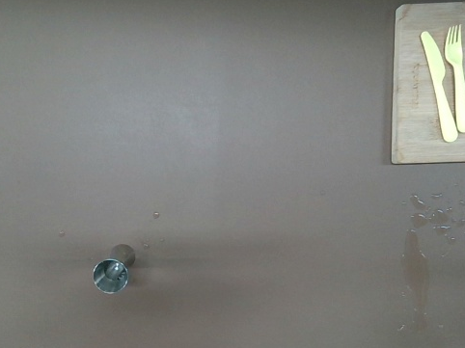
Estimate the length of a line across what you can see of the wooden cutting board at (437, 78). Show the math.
Physical size ≈ 23.3 cm
Edges: (437, 3), (437, 162)
Size in the image = 162 - 3 = 159 px
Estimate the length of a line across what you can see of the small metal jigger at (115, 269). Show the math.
Physical size ≈ 4.3 cm
Edges: (105, 259), (127, 280)
Size in the image = √((127 - 105)² + (280 - 259)²) = 30 px
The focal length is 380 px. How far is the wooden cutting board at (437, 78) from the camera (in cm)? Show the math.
Depth = focal length · physical size / size in the image = 380 · 23.3 / 159 = 55.7 cm
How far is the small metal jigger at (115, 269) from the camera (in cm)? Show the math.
Depth = focal length · physical size / size in the image = 380 · 4.3 / 30 = 54.5 cm
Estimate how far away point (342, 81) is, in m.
0.578
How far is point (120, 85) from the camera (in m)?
0.575
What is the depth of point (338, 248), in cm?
61.8
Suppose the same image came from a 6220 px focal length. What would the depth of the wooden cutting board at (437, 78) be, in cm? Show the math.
Depth = focal length · physical size / size in the image = 6220 · 23.3 / 159 = 911.5 cm
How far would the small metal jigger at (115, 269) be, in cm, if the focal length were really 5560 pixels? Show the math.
Depth = focal length · physical size / size in the image = 5560 · 4.3 / 30 = 796.9 cm
